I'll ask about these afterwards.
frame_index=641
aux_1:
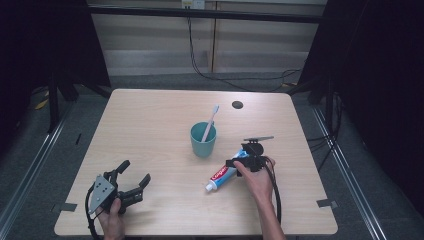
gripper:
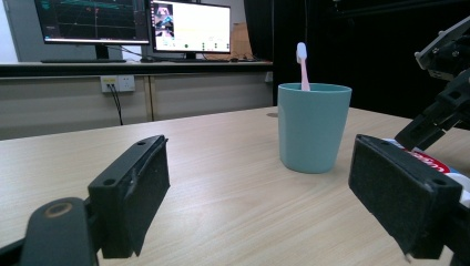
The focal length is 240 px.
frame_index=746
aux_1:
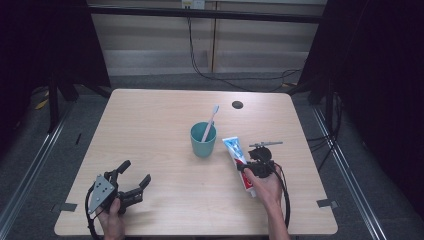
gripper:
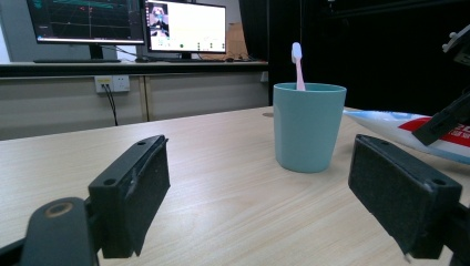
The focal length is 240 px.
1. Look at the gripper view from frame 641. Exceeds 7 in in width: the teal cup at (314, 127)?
No.
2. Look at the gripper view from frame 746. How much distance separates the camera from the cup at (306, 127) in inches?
11 in.
